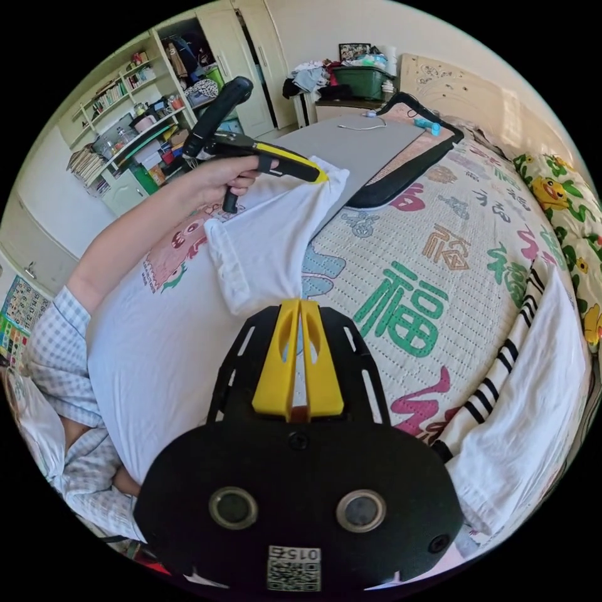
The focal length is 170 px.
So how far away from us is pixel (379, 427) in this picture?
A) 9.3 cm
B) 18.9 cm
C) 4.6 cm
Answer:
C
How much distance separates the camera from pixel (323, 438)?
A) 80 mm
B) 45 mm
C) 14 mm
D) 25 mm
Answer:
B
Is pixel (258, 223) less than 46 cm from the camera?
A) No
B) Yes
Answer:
B
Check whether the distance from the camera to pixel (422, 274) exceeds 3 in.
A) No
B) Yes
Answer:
B
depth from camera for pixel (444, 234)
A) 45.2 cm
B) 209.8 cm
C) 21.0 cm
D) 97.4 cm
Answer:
C
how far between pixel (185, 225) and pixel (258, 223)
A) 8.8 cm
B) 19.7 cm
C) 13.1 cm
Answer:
B
